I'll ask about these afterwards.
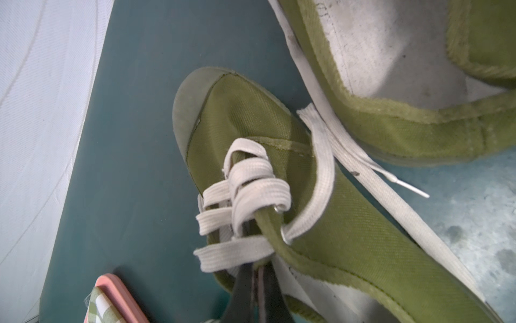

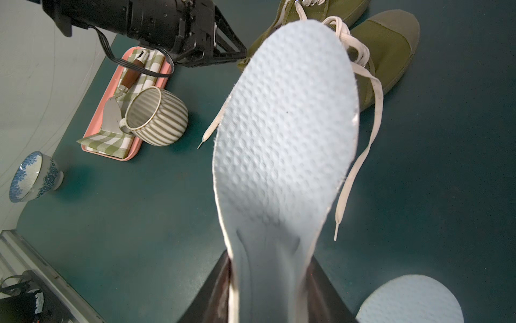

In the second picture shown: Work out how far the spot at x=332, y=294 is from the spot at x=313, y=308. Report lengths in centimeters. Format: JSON {"result_cm": 0.8}
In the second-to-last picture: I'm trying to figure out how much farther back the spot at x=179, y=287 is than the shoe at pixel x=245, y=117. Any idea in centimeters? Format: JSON {"result_cm": 9.5}
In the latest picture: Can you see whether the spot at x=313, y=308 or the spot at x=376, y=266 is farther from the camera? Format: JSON {"result": "spot at x=376, y=266"}
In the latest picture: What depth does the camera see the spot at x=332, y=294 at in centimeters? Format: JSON {"result_cm": 6.6}
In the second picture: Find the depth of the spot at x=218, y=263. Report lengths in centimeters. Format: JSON {"result_cm": 8.2}
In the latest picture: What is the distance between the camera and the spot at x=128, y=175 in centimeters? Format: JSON {"result_cm": 40.9}
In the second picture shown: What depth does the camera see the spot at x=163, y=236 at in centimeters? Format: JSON {"result_cm": 32.8}
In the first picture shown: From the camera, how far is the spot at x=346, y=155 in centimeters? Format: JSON {"result_cm": 12.7}
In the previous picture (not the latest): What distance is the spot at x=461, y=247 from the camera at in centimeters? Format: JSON {"result_cm": 11.2}
